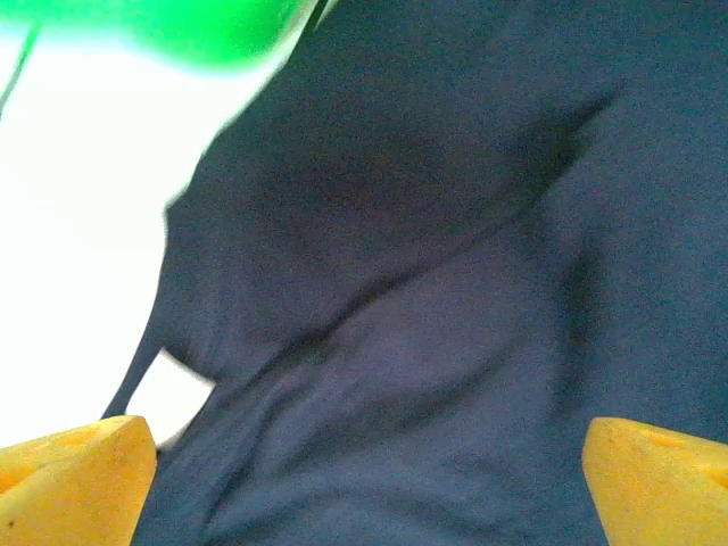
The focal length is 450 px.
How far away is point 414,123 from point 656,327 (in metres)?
0.127

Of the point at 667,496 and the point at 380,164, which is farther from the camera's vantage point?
the point at 380,164

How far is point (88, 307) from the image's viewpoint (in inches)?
7.01

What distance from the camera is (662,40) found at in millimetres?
185

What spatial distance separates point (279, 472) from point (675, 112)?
0.216 m

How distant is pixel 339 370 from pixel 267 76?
122 millimetres

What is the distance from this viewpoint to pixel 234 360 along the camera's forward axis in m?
0.176

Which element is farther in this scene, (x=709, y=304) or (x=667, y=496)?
(x=709, y=304)

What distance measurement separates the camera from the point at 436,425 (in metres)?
0.174

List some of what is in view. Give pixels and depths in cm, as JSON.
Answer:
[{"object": "navy cloth", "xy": [455, 228], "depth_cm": 18.0}]

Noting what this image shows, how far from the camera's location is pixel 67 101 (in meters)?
0.182

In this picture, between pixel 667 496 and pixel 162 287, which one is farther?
pixel 162 287

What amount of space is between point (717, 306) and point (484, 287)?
9.5 cm

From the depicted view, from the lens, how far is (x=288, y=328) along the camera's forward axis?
176 millimetres

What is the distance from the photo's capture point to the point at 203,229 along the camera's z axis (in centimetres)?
17.9

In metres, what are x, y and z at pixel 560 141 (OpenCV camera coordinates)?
(0.081, -0.055, 0.182)

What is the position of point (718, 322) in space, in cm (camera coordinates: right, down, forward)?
(14.4, 1.9, 18.0)

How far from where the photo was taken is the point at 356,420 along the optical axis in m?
0.173
